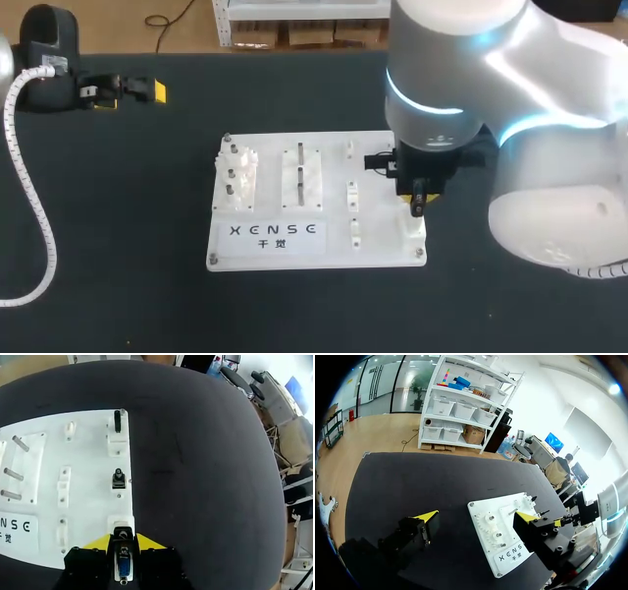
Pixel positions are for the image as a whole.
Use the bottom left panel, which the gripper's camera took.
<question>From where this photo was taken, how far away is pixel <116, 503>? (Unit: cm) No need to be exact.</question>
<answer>18cm</answer>
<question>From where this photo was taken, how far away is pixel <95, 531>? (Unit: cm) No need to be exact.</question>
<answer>16cm</answer>
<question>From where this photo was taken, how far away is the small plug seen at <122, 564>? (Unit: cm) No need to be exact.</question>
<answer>9cm</answer>
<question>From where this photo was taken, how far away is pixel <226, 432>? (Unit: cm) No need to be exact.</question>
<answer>29cm</answer>
